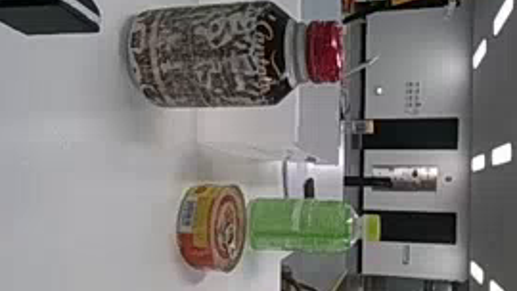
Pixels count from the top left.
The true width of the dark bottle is 60mm.
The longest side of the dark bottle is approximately 133mm.
